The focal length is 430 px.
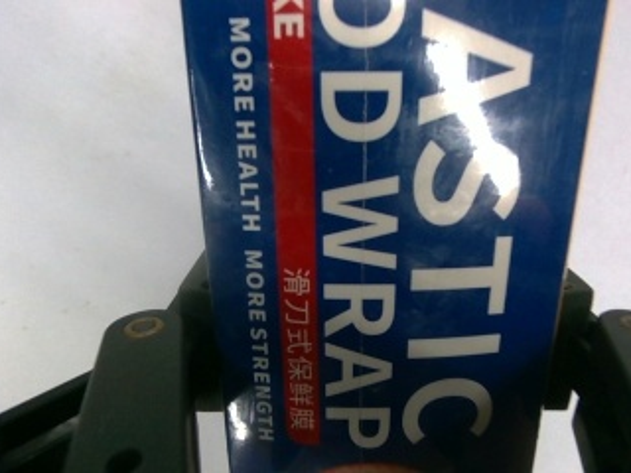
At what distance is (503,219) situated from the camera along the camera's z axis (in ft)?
0.207

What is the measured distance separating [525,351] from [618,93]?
0.138m

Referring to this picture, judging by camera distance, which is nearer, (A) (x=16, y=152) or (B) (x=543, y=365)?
(B) (x=543, y=365)

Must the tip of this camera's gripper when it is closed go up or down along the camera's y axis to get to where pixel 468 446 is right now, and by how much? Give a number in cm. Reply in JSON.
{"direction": "down", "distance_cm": 3.1}

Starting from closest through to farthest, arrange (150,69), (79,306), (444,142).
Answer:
1. (444,142)
2. (150,69)
3. (79,306)

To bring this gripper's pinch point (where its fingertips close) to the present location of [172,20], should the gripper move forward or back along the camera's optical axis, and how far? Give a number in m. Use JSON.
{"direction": "forward", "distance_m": 0.042}

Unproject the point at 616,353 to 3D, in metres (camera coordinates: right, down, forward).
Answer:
(0.046, 0.018, 0.063)

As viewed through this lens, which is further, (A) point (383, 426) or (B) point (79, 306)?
(B) point (79, 306)

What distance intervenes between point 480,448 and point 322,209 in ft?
0.170

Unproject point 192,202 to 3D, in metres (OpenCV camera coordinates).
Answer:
(-0.047, -0.013, 0.169)

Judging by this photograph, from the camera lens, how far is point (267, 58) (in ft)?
0.192

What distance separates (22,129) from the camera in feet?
0.540

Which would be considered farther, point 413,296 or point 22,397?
point 22,397

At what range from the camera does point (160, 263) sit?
176 millimetres

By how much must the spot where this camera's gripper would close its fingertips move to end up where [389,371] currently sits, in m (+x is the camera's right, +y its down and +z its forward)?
(-0.004, 0.016, -0.040)

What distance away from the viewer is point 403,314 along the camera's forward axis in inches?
2.69

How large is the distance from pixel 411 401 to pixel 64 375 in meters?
0.174

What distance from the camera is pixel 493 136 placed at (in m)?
0.060

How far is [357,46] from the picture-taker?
0.057 m

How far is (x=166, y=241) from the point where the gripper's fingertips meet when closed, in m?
0.097

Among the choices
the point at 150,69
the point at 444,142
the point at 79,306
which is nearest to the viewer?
the point at 444,142

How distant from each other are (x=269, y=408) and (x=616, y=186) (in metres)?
0.164

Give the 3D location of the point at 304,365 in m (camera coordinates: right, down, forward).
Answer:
(-0.002, 0.022, 0.072)

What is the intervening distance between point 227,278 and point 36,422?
36mm

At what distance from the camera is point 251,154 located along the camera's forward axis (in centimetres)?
6.3

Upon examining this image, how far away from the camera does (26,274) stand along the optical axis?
0.179 metres
